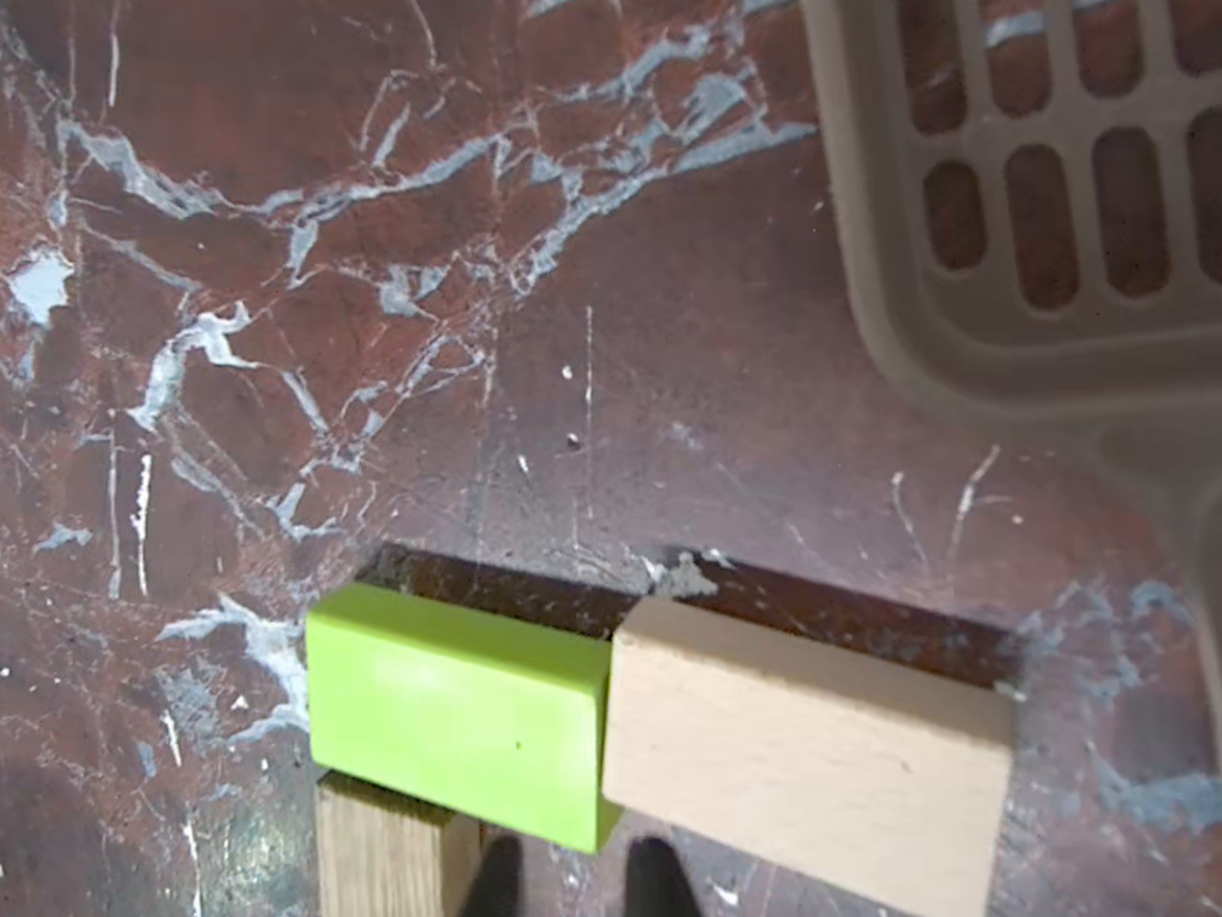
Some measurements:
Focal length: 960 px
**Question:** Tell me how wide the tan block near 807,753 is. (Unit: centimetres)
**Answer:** 3.2

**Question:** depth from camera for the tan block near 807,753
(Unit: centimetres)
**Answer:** 14.5

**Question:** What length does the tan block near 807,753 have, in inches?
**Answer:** 2.3

